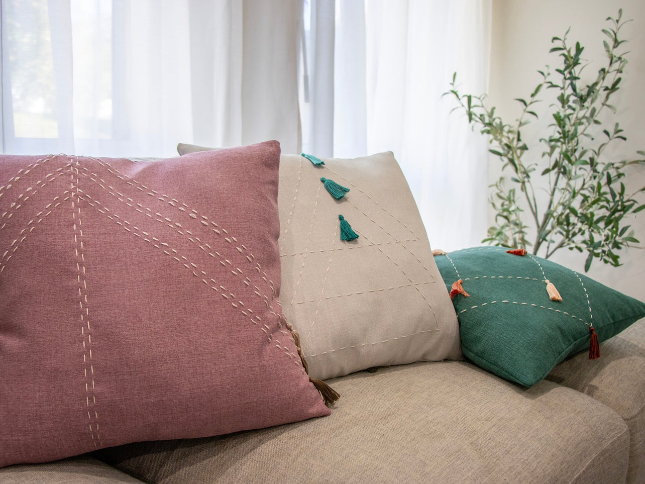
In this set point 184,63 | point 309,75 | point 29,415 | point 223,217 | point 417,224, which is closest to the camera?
point 29,415

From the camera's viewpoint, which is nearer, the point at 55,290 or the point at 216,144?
the point at 55,290

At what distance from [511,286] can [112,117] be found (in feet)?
3.69

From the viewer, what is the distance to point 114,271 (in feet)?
2.20

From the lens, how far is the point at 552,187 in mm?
2511

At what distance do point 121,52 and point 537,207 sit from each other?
2164mm

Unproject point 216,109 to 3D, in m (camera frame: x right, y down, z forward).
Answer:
(-0.34, -0.43, 1.55)

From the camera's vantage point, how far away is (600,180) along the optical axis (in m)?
2.13

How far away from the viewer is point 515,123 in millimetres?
2634

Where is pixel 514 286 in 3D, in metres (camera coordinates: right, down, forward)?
(0.42, 0.10, 1.07)

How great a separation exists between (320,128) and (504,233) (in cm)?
133

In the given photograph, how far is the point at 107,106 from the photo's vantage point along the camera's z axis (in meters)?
1.32

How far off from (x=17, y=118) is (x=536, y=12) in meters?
2.43

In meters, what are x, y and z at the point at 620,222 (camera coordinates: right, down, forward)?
(1.38, -0.09, 2.26)

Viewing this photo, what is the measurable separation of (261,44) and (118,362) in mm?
1298

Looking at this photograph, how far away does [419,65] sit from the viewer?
87.6 inches

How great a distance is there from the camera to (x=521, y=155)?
2.60 m

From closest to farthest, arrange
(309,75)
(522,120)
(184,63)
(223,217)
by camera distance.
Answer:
(223,217) < (184,63) < (309,75) < (522,120)

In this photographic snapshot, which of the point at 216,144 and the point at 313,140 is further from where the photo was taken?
the point at 313,140

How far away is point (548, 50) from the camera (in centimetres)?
247

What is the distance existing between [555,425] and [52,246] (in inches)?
34.1

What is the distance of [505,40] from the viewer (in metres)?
2.64

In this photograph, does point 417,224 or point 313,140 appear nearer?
point 417,224
